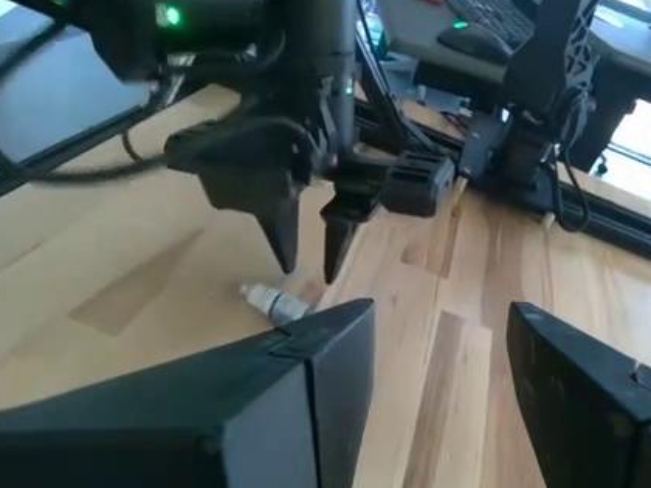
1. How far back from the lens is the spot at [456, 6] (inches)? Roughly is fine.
about 37 in
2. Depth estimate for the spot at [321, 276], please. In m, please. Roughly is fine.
about 0.39 m
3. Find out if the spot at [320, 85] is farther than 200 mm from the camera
yep
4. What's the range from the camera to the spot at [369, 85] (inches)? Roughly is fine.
about 21 in
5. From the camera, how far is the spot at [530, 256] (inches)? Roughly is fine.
about 19 in
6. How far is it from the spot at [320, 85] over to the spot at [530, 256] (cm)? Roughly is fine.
about 31 cm
